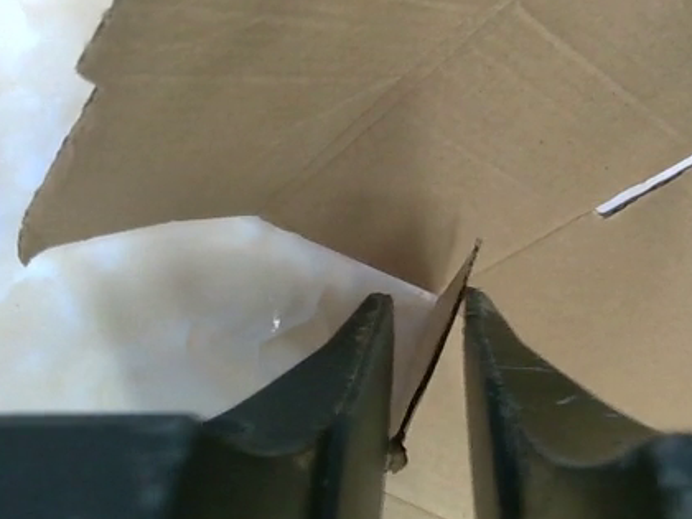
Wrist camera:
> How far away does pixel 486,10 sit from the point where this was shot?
5.8 inches
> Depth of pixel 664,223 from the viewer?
6.7 inches
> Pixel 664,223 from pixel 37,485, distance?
6.8 inches
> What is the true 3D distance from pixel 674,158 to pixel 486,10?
2.6 inches
